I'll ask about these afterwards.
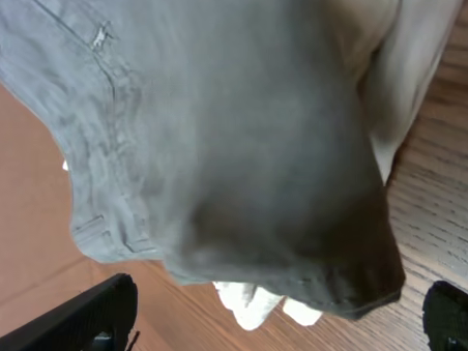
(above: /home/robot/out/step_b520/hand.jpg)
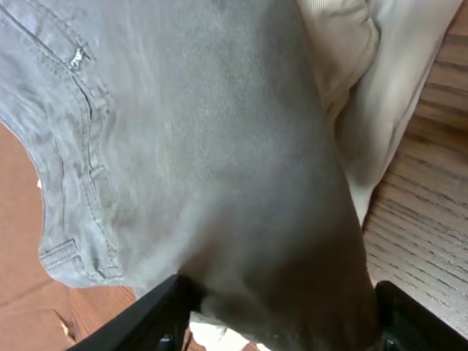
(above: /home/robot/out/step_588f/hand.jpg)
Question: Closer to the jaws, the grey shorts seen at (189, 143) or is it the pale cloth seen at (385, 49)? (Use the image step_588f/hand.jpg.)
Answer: The grey shorts

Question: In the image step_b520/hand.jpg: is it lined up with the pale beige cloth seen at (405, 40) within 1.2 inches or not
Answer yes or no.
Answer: No

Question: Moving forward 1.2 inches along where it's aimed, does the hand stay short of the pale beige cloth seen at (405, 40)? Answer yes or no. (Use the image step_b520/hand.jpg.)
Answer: Yes

